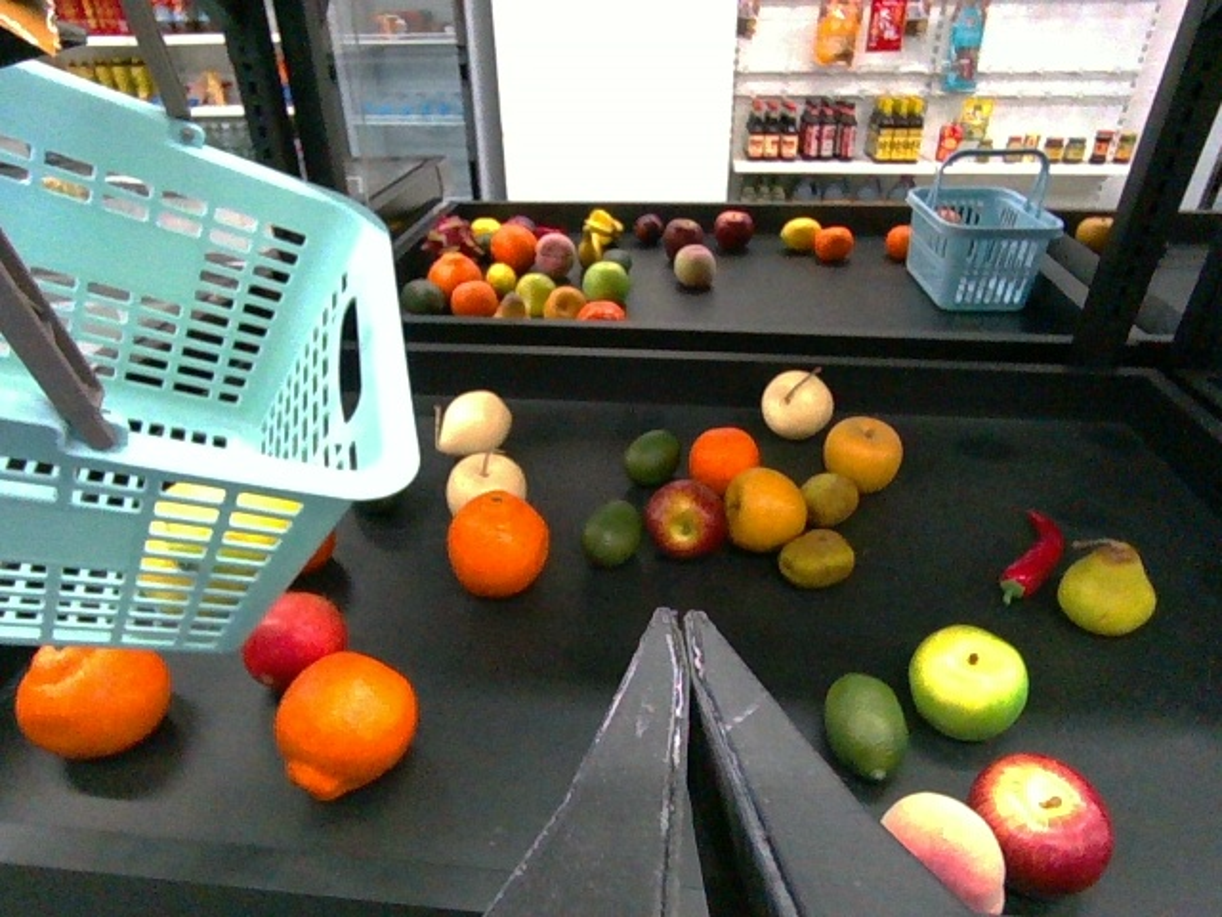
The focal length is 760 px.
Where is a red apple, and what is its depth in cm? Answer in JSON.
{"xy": [682, 518], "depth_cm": 75.7}
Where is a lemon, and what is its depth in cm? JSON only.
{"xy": [799, 234], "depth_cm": 178.2}
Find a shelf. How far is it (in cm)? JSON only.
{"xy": [1146, 736], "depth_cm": 59.2}
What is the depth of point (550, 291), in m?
1.386
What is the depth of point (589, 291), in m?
1.475
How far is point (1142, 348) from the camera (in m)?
1.080
